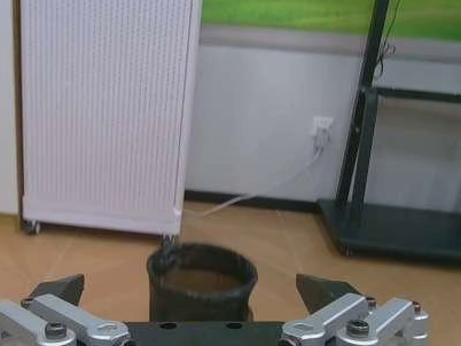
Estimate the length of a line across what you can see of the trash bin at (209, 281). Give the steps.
Physical size ≈ 21.7 cm
Edges: (149, 281), (257, 281)
Size in the image = 257 − 149 = 108 px
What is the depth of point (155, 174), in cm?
152.8
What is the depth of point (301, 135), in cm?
194.9
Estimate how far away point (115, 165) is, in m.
1.530
